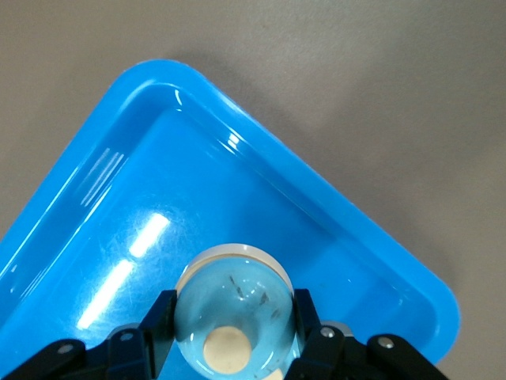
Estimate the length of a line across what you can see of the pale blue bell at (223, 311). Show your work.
Actual size: about 5.4 cm
Edges: (174, 311), (293, 311)
Size in pixels = 293 - 174 = 119 px
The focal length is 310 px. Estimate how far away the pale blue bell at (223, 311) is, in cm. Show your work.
Distance = focal length * actual size / size in pixels = 310 * 5.4 / 119 = 14.1 cm
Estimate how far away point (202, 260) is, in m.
0.151
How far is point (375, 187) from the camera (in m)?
0.211
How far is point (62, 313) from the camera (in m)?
0.227
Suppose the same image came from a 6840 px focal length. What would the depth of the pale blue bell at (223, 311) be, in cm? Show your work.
Distance = focal length * actual size / size in pixels = 6840 * 5.4 / 119 = 310.4 cm
